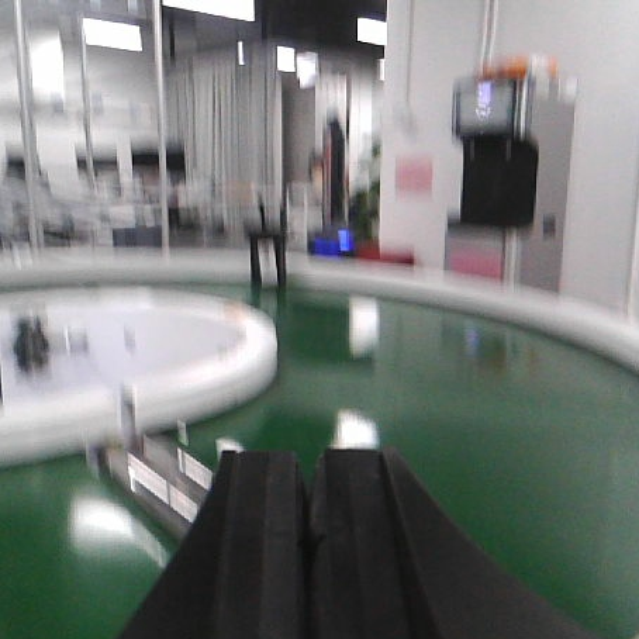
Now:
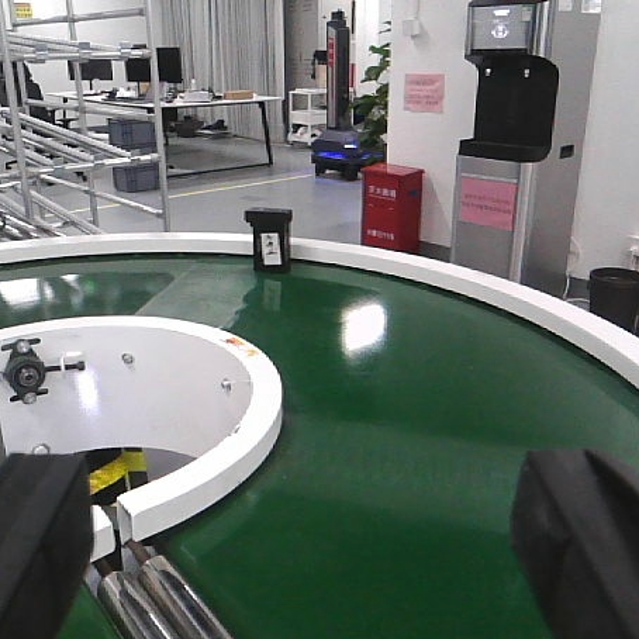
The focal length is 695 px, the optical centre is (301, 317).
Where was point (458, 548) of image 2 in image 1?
[443, 441]
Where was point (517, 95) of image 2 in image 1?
[500, 173]
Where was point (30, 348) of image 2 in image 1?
[38, 326]
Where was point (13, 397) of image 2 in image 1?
[18, 370]
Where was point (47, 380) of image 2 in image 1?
[52, 360]
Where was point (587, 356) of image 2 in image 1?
[567, 337]
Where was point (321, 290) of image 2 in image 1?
[316, 300]
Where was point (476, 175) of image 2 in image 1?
[464, 248]
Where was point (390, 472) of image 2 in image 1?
[380, 400]
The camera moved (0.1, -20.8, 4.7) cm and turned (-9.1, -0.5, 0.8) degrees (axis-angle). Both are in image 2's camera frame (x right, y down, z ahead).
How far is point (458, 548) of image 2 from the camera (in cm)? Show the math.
In image 1: (443, 441)
Lens distortion: small
Corrected for the turn = (443, 441) rotated by (9.1, 0.5, -0.8) degrees = (448, 327)
Disparity in y = 327 - 548 = -221 px
Pixels from centre = 327 - 317 = 10 px
Depth = (focal length * move down - pixels from centre * move ahead) / disparity = (695 * (-20.8) - 10 * 4.7) / (-221) = (-14456 - 47) / (-221) = -14503 / (-221) = 65.6 cm
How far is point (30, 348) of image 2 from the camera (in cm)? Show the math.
In image 1: (38, 326)
Lens distortion: small
Corrected for the turn = (38, 326) rotated by (9.1, 0.5, -0.8) degrees = (42, 219)
Disparity in y = 219 - 348 = -129 px
Pixels from centre = 219 - 317 = -98 px
Depth = (focal length * move down - pixels from centre * move ahead) / disparity = (695 * (-20.8) - (-98) * 4.7) / (-129) = (-14456 - (-460.6)) / (-129) = -13995.4 / (-129) = 108.5 cm
